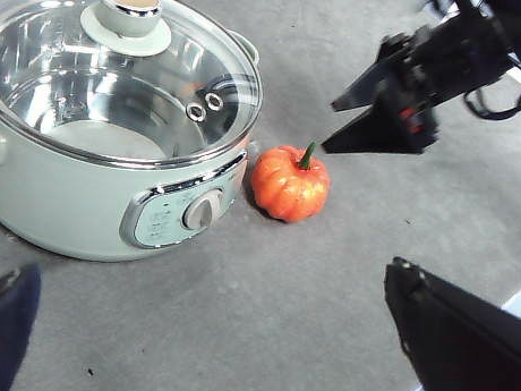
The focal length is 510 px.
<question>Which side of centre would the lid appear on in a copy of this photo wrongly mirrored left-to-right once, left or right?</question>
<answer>Right</answer>
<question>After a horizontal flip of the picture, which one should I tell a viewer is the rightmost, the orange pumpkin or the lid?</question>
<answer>The lid</answer>
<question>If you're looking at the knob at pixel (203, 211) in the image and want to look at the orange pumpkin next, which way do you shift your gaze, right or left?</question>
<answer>Right</answer>
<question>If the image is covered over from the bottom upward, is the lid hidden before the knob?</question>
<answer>No</answer>
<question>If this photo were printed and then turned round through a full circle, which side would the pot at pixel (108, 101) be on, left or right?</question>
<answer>Left</answer>
